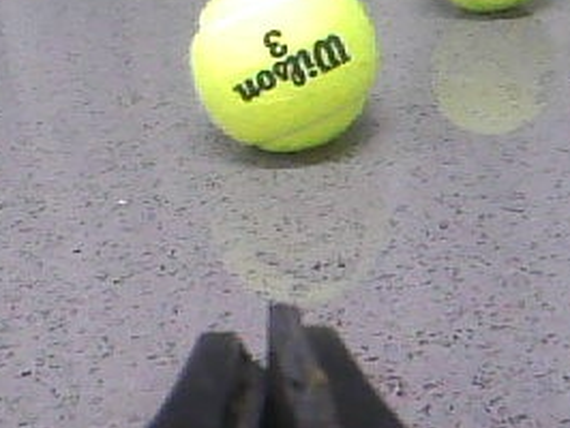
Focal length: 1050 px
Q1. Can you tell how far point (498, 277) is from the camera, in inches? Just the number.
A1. 11.8

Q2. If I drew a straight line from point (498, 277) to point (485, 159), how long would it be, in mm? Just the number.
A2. 83

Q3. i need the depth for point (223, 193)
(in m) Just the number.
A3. 0.368

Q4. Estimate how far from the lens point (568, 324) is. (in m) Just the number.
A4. 0.276

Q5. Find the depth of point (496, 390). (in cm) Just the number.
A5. 25.4

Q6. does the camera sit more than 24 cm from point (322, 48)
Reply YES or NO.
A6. YES

